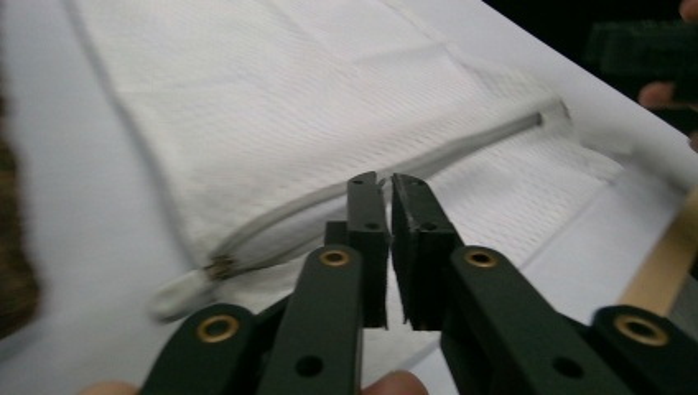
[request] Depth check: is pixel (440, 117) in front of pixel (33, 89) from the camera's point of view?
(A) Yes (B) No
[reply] (B) No
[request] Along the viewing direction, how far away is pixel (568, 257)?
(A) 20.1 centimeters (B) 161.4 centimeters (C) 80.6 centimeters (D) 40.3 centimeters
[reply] (A) 20.1 centimeters
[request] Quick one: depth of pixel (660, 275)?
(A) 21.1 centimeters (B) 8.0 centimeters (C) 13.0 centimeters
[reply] (A) 21.1 centimeters
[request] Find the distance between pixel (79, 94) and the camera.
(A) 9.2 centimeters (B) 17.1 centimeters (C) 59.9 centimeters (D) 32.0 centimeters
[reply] (B) 17.1 centimeters
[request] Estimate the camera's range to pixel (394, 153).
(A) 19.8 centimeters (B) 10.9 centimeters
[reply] (A) 19.8 centimeters
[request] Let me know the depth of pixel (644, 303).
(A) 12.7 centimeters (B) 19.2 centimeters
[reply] (B) 19.2 centimeters
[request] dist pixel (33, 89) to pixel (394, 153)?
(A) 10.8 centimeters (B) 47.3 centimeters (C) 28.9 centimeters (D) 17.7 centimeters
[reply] (D) 17.7 centimeters
